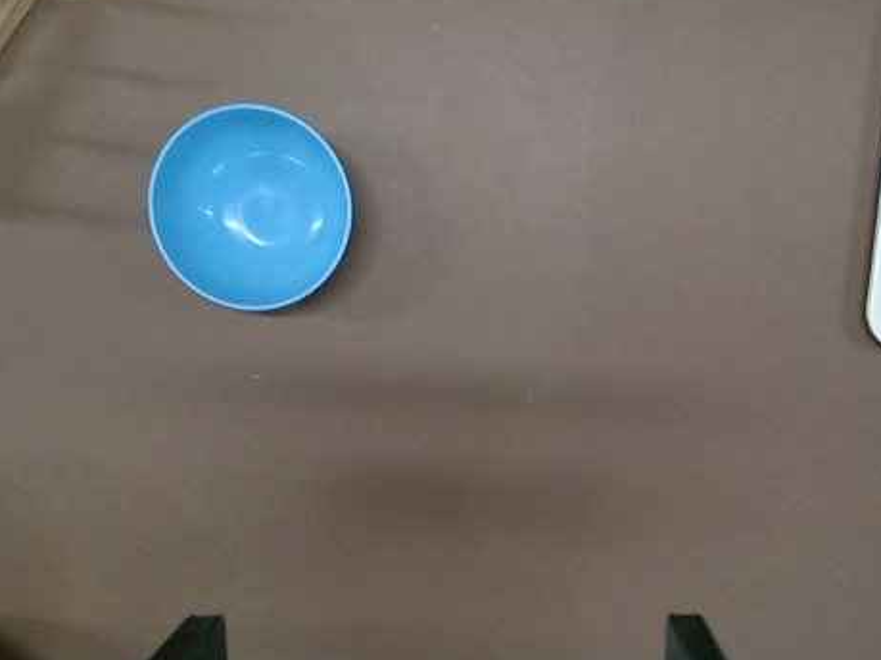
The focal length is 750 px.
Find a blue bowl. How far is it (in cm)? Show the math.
Position in the image: (248, 188)
Edge pixels: (249, 104), (249, 309)
Span in the image = 309 - 104 = 205 px
True span ~ 13.6 cm
Depth = focal length * true span / span in the image = 750 * 13.6 / 205 = 49.8 cm
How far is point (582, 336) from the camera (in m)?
0.558
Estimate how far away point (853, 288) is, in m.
0.556
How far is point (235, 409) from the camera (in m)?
0.564
